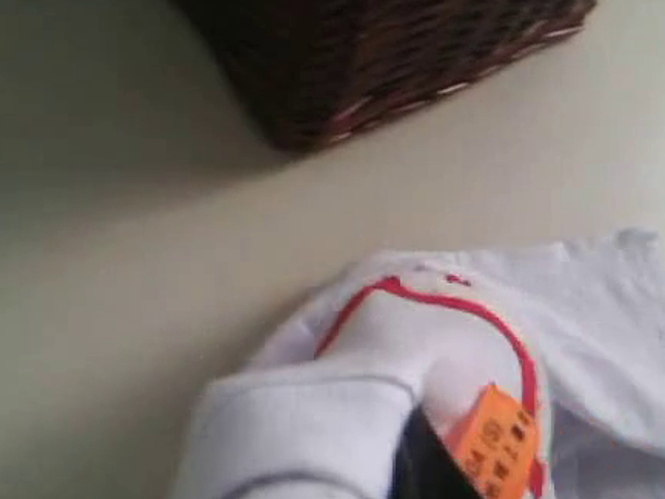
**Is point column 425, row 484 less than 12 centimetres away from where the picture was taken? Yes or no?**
yes

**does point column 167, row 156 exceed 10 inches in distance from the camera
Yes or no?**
yes

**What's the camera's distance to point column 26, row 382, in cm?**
around 39.8 centimetres

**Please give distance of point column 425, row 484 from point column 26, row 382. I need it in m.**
around 0.355 metres

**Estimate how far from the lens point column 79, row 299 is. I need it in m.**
around 0.419 metres

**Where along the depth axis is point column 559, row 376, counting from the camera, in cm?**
around 41.6 centimetres

